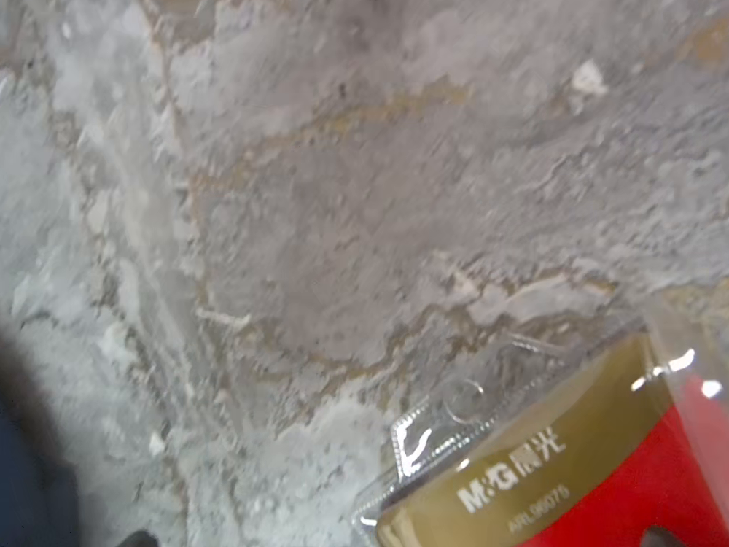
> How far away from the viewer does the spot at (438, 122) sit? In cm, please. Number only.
10.5
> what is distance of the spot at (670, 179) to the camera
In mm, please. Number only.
89
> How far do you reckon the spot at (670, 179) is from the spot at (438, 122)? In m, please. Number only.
0.047
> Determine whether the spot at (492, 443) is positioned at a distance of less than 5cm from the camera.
no
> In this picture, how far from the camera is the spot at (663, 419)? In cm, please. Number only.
8.9
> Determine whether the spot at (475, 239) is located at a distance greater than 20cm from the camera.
no
